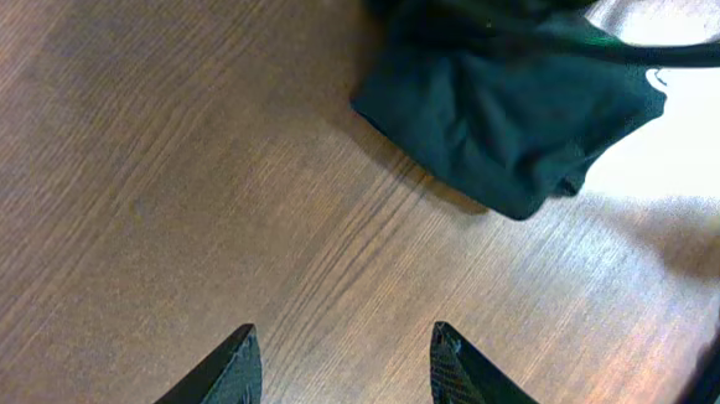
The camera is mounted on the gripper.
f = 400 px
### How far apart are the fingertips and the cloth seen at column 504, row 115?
10.7 inches

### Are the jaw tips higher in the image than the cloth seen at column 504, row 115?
no

